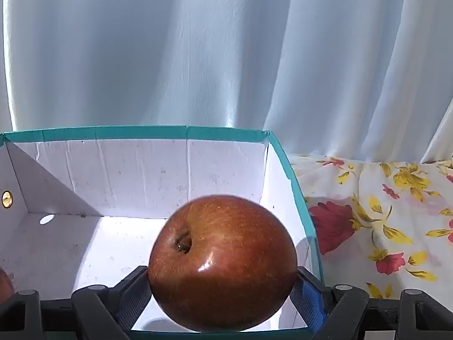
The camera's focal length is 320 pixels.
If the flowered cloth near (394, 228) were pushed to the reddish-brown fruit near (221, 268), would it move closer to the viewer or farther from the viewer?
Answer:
closer
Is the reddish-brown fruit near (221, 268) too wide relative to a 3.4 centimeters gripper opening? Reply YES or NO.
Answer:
YES
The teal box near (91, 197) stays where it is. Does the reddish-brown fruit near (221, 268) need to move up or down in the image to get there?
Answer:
up
